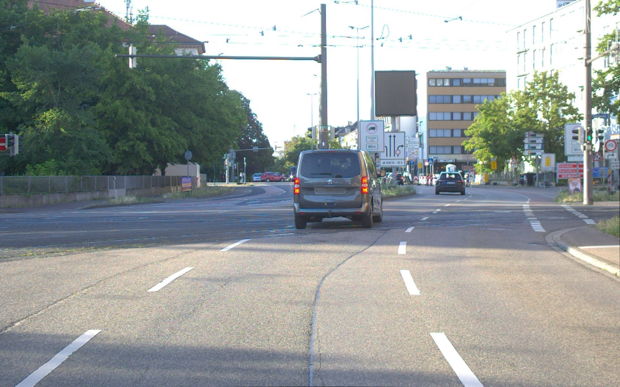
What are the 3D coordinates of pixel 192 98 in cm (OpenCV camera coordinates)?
(-779, -610, 7474)

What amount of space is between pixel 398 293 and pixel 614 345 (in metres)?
3.82

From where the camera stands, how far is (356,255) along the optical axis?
58.9 feet

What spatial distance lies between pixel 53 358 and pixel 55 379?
767 mm

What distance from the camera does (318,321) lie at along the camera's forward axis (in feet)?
34.4

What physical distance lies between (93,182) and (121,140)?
12.1m

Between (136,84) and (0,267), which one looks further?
(136,84)

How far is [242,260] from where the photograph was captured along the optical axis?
1683 cm

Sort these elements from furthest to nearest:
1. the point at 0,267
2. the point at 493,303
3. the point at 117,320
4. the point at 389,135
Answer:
the point at 389,135 > the point at 0,267 > the point at 493,303 > the point at 117,320

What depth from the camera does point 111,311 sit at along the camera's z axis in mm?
11135

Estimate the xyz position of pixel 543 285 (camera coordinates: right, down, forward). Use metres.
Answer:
(2.93, 1.18, 13.76)

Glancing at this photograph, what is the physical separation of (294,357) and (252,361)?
0.40 metres

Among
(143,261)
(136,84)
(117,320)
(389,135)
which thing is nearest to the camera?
(117,320)

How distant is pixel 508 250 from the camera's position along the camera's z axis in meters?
19.2

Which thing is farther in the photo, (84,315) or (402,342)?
(84,315)

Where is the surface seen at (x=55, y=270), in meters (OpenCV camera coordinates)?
(-3.43, 1.10, 15.04)

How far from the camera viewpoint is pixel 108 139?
60.1 meters

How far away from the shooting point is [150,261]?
53.9ft

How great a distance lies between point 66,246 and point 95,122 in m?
51.3

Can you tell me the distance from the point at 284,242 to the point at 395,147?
1694 inches

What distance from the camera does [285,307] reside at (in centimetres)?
1145

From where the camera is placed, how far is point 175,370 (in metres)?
8.01

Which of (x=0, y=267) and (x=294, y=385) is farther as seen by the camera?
(x=0, y=267)
